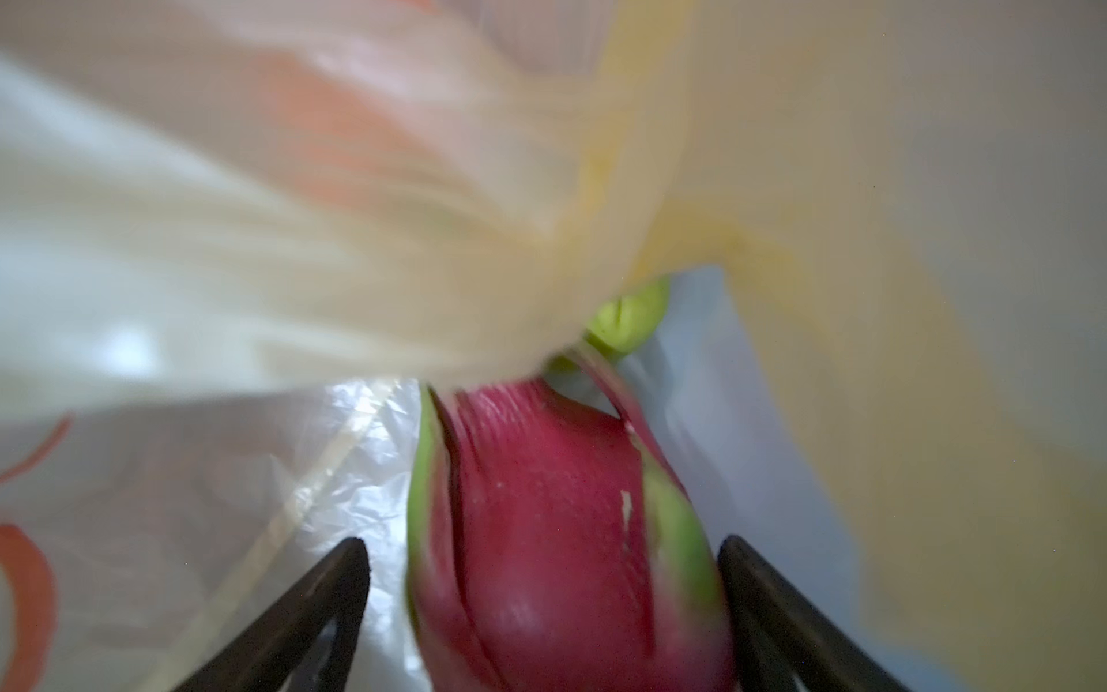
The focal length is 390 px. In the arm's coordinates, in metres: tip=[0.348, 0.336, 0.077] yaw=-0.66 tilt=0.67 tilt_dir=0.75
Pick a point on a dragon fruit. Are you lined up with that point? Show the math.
Dragon fruit: pixel (540, 508)
Spot straight below the gripper: (544, 559)
Error right in the picture ≈ -0.003 m
Error up in the picture ≈ 0.013 m
Picture right, in the arm's axes = (cos(yaw), sin(yaw)) = (cos(-0.66), sin(-0.66)) = (0.790, -0.613)
Picture up, in the arm's axes = (-sin(yaw), cos(yaw)) = (0.613, 0.790)
Move = error right × picture right + error up × picture up = -0.003 × (0.790, -0.613) + 0.013 × (0.613, 0.790) = (0.006, 0.012) m
New position = tip + move = (0.348, 0.336) + (0.006, 0.012) = (0.354, 0.348) m
Length of the move = √(0.006² + 0.012²) = 0.013 m
Lined up (within 0.02 m)? 0.013 < 0.02, so yes
